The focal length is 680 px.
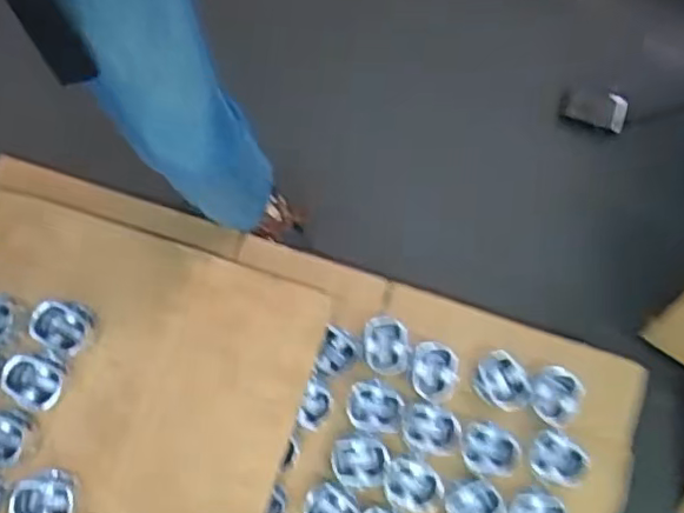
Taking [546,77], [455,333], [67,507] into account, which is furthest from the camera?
[546,77]

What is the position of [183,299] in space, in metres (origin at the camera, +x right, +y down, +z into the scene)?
(-0.220, 0.060, 0.943)

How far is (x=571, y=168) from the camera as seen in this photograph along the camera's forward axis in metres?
1.184

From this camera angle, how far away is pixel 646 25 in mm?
1250

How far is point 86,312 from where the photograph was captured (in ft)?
3.051

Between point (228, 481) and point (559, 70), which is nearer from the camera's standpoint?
point (228, 481)

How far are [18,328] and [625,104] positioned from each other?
1.016m

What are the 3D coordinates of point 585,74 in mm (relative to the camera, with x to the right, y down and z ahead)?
(438, -327, 1229)

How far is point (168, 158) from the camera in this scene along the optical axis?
27.65 inches

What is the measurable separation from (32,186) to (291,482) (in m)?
0.575

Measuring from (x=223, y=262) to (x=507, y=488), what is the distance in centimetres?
55.1

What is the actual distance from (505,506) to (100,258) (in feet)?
2.166

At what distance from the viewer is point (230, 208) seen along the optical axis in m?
0.864

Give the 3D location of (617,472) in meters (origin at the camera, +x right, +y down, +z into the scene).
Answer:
(0.389, 0.306, 0.952)

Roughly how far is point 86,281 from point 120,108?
391mm

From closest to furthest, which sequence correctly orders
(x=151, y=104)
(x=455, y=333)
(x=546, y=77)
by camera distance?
1. (x=151, y=104)
2. (x=455, y=333)
3. (x=546, y=77)

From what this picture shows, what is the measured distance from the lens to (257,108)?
1.086 m

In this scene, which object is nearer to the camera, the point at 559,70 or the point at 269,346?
the point at 269,346

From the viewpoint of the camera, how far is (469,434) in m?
0.947

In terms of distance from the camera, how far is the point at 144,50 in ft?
1.989

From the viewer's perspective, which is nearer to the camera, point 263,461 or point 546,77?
point 263,461

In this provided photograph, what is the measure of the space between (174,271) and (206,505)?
318 millimetres

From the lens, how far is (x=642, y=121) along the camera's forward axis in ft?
3.960
